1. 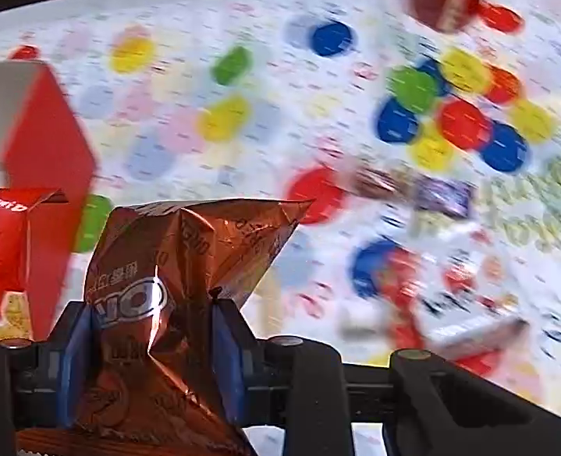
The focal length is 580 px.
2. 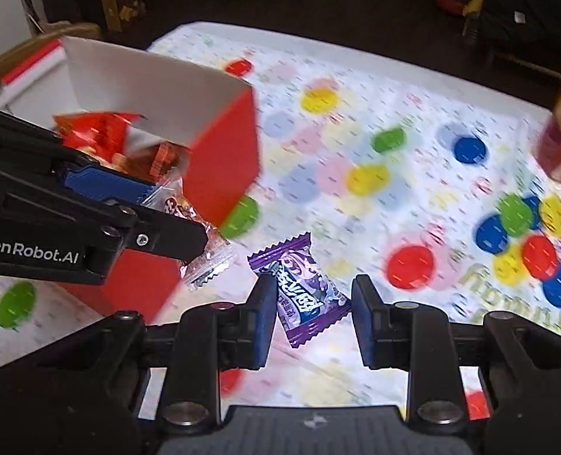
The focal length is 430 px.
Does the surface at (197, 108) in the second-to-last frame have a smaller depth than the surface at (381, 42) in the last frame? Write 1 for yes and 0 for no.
1
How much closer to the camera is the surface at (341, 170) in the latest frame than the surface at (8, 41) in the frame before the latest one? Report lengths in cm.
13.9 centimetres
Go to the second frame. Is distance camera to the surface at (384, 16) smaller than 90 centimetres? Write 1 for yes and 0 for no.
0
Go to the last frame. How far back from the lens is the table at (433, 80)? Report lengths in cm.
53.9 centimetres
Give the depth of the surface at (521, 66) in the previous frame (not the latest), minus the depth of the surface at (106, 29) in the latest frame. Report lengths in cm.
-166.9 centimetres
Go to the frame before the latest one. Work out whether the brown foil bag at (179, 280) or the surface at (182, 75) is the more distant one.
The surface at (182, 75)
